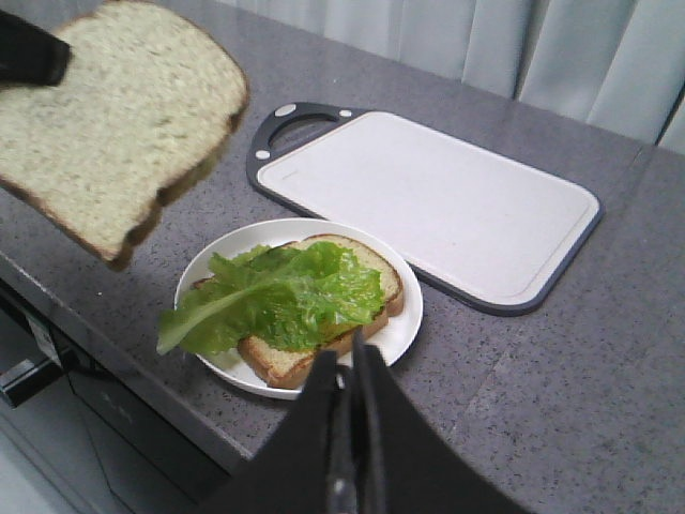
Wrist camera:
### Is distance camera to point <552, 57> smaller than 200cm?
Yes

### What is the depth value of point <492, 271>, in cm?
45cm

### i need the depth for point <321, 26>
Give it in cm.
92cm

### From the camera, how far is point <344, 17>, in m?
0.88m

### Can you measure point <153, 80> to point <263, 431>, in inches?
8in

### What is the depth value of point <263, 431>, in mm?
329mm

